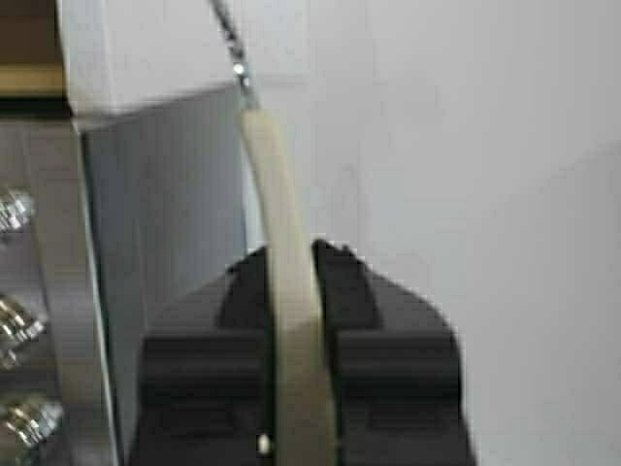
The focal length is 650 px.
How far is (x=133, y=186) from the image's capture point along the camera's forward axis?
17.62 inches

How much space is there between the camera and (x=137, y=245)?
0.448 metres

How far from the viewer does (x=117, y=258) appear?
0.432 metres
